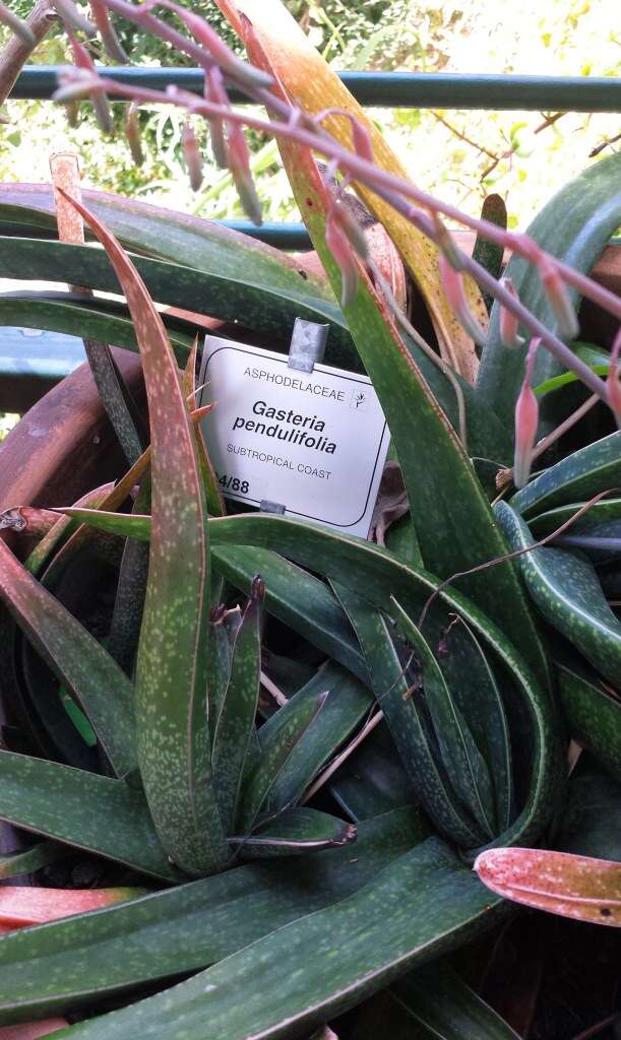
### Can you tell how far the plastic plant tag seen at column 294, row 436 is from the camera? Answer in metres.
0.502

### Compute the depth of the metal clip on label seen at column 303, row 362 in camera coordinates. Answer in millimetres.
493

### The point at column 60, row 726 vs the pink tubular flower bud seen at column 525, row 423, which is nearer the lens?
pink tubular flower bud seen at column 525, row 423

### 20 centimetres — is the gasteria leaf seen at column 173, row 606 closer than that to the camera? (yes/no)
no

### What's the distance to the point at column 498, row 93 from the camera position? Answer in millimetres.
585

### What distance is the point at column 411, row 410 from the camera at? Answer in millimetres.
416

